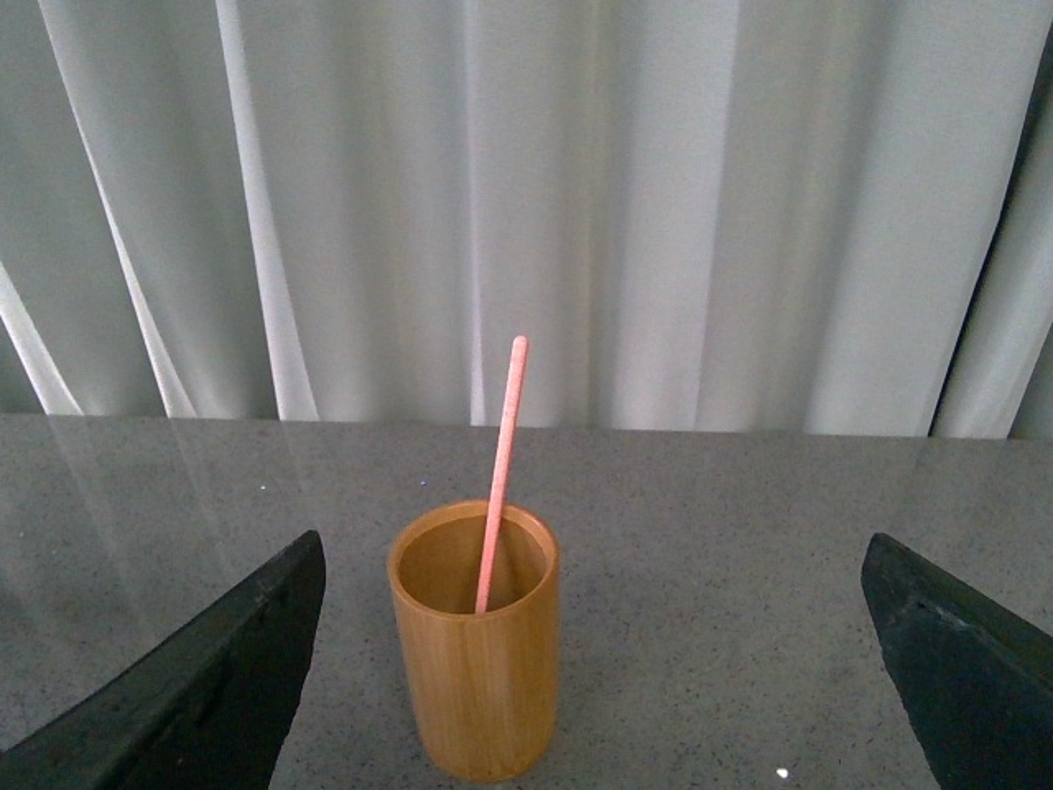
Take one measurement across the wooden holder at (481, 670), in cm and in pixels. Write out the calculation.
True size ≈ 7.5 cm
Edge pixels: (402, 641), (556, 641)
Size in pixels = 556 - 402 = 154 px
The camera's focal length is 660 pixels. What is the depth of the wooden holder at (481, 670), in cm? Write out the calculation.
Distance = focal length * true size / size in pixels = 660 * 7.5 / 154 = 32.1 cm
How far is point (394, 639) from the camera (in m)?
0.433
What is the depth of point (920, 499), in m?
0.558
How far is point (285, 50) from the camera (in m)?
0.488
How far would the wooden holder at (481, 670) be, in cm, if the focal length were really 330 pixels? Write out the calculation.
Distance = focal length * true size / size in pixels = 330 * 7.5 / 154 = 16.1 cm
